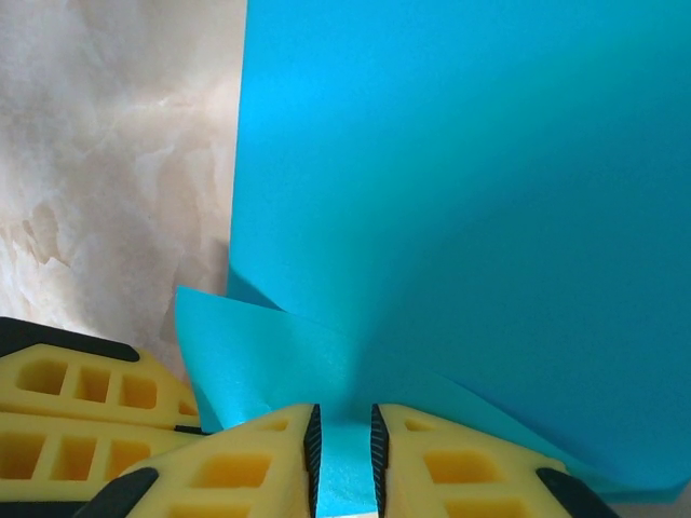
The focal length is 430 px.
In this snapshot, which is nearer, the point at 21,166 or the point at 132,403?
the point at 132,403

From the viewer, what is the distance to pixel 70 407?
105 millimetres

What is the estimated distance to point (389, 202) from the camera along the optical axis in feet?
0.266

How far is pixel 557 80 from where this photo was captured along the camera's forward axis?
61mm

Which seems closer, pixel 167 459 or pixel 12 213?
pixel 167 459

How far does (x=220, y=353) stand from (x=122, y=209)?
65 millimetres

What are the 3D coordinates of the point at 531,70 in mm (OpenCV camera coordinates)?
(28, -29, 62)

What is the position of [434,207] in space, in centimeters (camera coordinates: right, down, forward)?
(1.6, -1.0, 7.6)

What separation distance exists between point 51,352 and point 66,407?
0.018m

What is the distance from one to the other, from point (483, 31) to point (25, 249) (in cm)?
22.5

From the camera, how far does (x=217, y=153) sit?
107mm

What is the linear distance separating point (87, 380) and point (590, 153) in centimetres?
13.0

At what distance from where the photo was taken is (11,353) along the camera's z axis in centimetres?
10.7

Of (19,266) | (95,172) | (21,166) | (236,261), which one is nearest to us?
(236,261)

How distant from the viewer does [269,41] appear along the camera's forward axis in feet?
0.293

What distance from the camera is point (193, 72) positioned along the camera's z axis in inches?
4.15

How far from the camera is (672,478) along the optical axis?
0.063 meters
